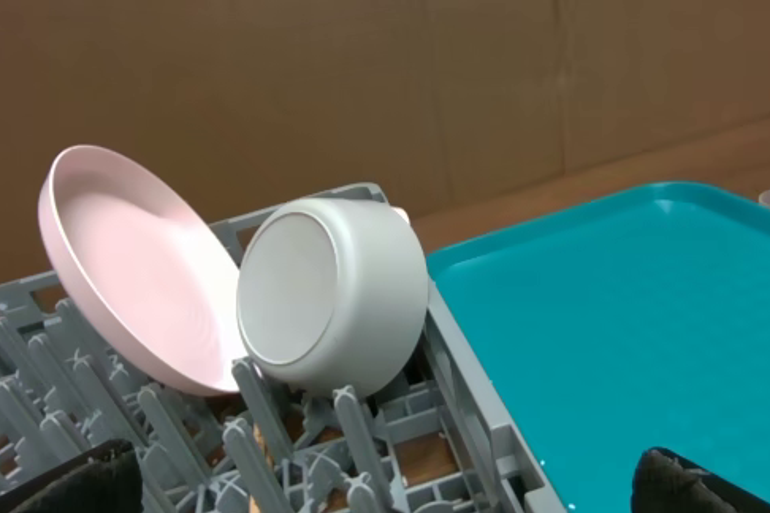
Prompt: Does the grey dish rack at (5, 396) lie on the left-hand or right-hand side of the gripper?
Response: left

Prompt: Does the white cup at (333, 285) lie on the left-hand or right-hand side of the gripper?
Response: left

Prompt: How far forward until the jaws are level with the white cup at (333, 285)? Report lengths in centimeters.
Response: 14.9 cm

Prompt: How much approach distance remains between the fingertips and the grey dish rack? Report lengths in centimeters.
Response: 18.0 cm

